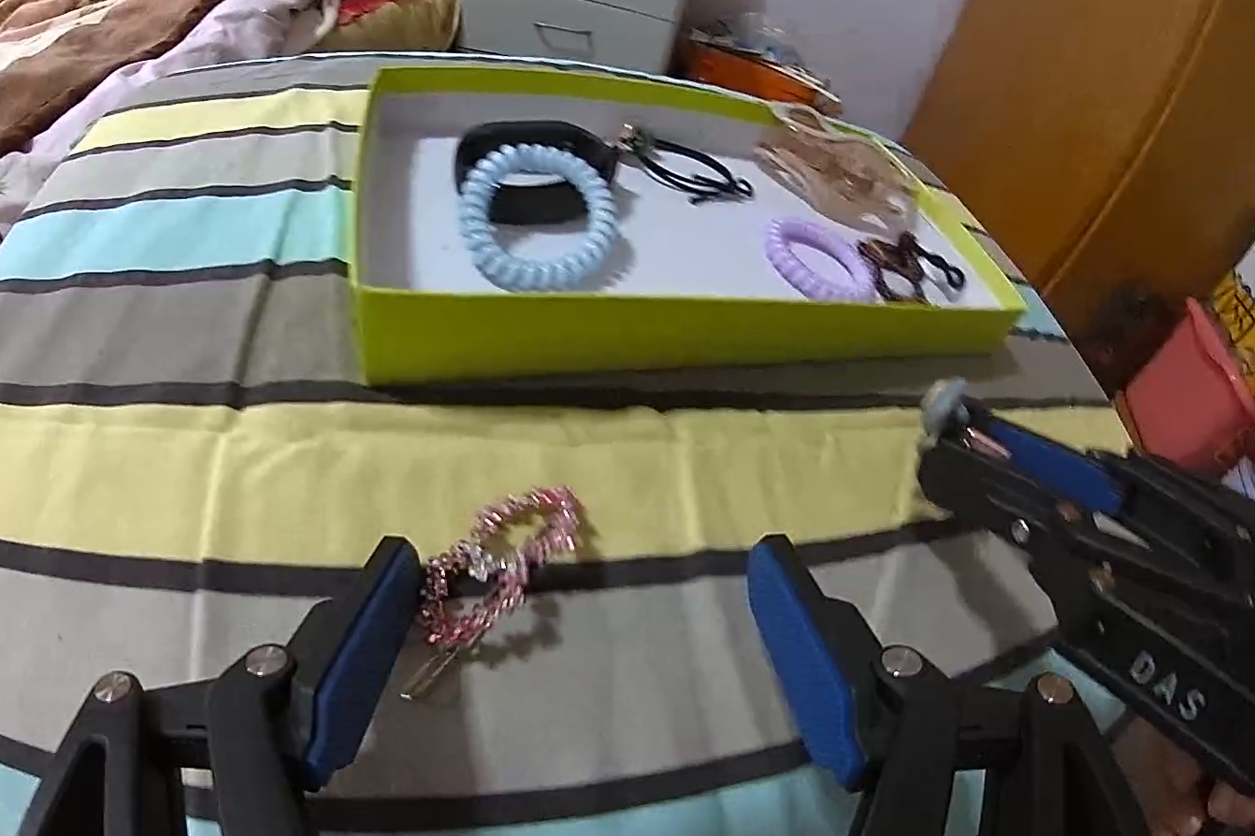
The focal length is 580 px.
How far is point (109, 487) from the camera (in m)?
0.110
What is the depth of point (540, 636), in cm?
11.8
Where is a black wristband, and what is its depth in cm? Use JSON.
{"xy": [515, 204], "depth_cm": 19.4}
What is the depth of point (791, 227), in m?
0.235
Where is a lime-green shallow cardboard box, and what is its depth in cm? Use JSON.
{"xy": [686, 318], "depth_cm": 15.2}
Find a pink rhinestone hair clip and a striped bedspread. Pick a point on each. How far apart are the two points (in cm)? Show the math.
Pink rhinestone hair clip: pixel (484, 554), depth ≈ 12.5 cm
Striped bedspread: pixel (147, 453), depth ≈ 11.9 cm
Offset across the image ≈ 9.4 cm
Depth offset = 12.5 − 11.9 = 0.6 cm
Distance = √(offset across the image² + depth offset²) = √(9.4² + 0.6²) = 9.4 cm
